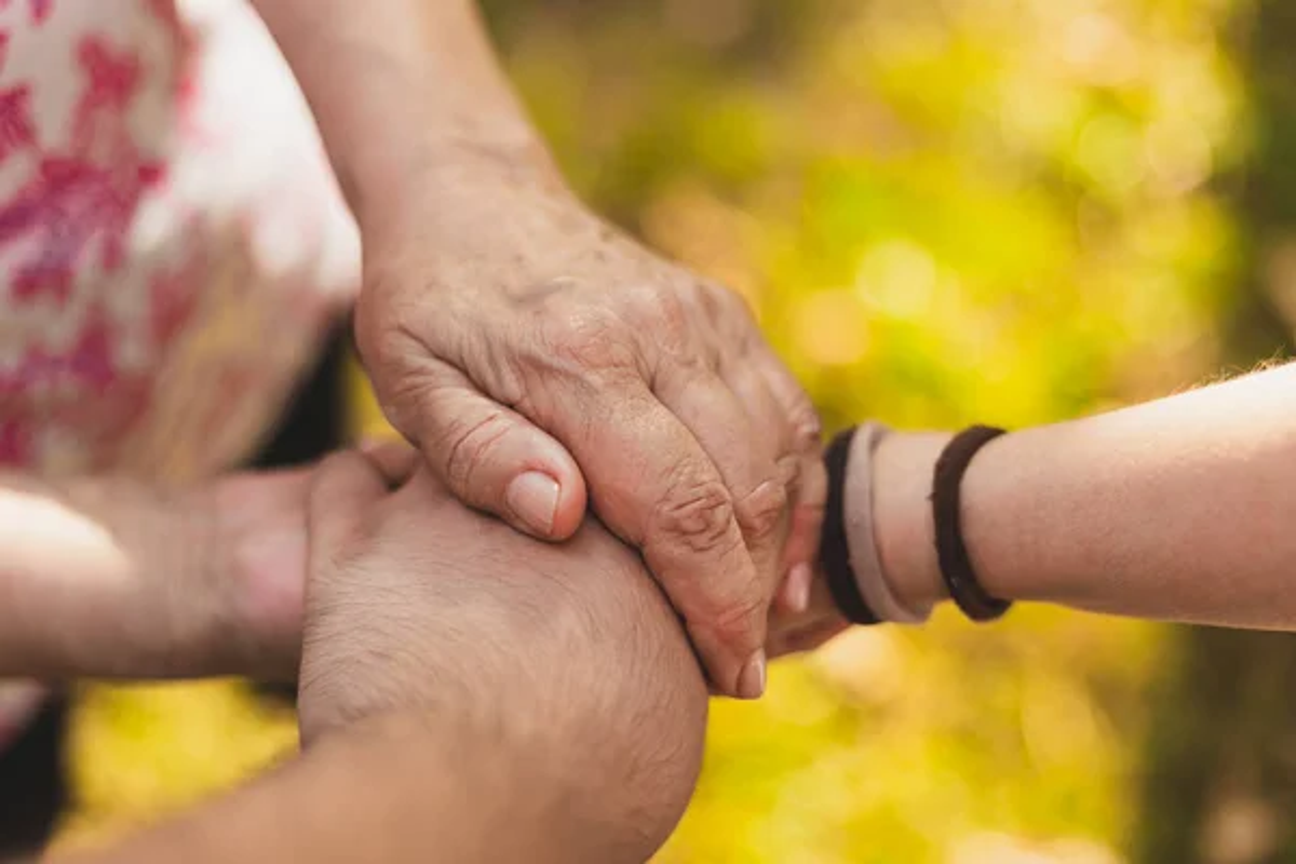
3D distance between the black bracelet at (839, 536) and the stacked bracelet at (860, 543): 0.3 in
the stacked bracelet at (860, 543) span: 2.1 in
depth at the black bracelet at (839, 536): 21.0 in
